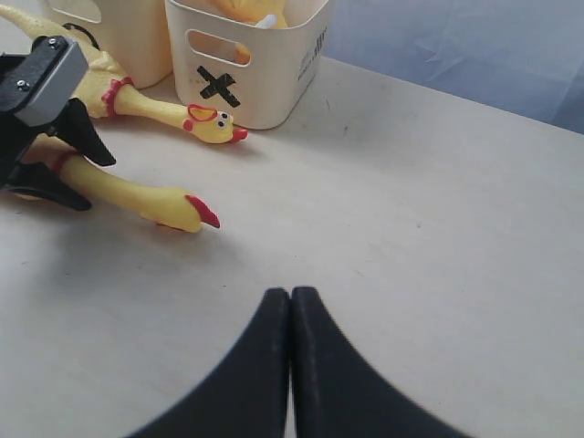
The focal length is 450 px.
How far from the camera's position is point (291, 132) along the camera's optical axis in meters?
0.594

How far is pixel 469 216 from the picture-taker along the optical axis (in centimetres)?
52.5

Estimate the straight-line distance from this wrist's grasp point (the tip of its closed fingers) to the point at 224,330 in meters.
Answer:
0.282

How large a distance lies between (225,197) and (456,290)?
0.845ft

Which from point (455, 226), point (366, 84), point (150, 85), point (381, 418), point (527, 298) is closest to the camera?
point (381, 418)

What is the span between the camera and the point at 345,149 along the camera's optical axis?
58.4 centimetres

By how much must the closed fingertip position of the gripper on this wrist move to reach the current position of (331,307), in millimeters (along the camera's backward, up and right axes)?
(-295, -67, 38)

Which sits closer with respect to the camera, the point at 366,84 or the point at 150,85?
the point at 150,85

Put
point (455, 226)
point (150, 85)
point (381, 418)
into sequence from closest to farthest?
1. point (381, 418)
2. point (455, 226)
3. point (150, 85)

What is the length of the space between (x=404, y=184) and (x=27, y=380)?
0.425 metres

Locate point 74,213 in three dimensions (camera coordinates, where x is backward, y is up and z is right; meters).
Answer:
(-0.454, -0.013, -0.217)

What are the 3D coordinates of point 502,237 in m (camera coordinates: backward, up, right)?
(-0.508, -0.042, 0.237)

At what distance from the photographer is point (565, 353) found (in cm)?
41.3

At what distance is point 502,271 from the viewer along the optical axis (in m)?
0.473

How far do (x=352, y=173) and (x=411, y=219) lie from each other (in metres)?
0.091

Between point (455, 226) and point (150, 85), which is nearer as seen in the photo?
point (455, 226)

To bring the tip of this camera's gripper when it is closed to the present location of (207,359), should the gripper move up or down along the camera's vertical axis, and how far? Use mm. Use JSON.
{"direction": "down", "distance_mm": 98}

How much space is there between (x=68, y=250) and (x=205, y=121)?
199 mm

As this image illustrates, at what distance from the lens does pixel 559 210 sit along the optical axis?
1.819ft

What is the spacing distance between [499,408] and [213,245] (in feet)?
0.940

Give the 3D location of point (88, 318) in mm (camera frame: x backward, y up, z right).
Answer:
(-378, -99, -168)

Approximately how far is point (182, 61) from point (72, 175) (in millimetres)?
197

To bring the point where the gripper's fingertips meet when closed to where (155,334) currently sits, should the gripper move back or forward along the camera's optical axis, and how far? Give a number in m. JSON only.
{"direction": "forward", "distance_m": 0.255}

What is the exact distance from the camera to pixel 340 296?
1.391 ft

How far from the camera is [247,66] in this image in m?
0.509

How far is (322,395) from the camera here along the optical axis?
2.73 inches

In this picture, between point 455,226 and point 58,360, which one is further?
point 455,226
